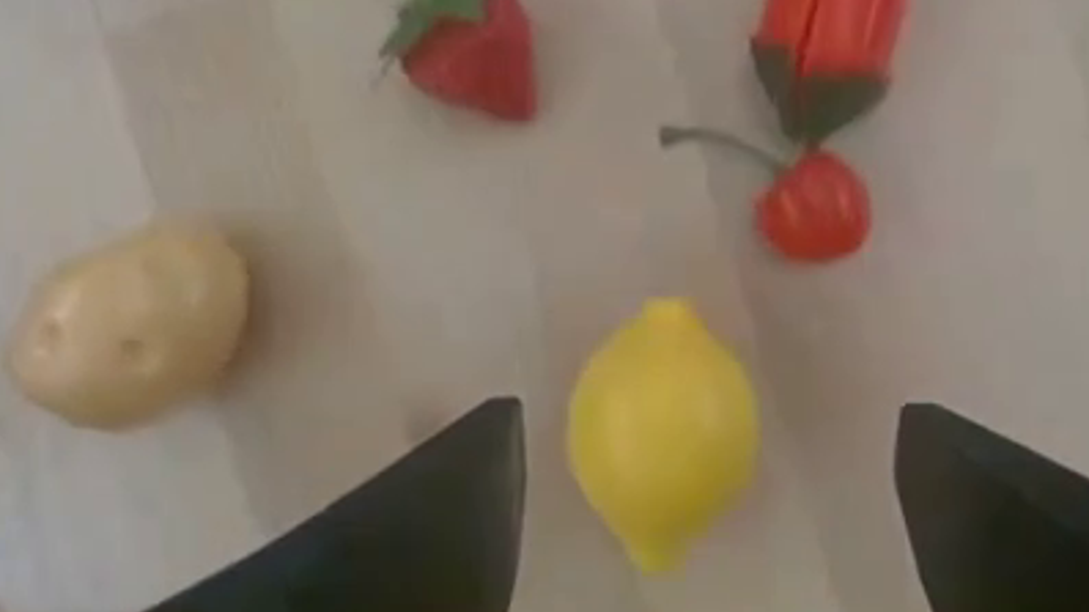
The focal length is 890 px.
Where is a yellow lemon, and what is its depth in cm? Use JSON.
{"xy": [662, 432], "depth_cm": 18.6}
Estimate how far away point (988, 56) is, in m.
0.215
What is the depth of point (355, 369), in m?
0.231
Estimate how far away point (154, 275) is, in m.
0.202
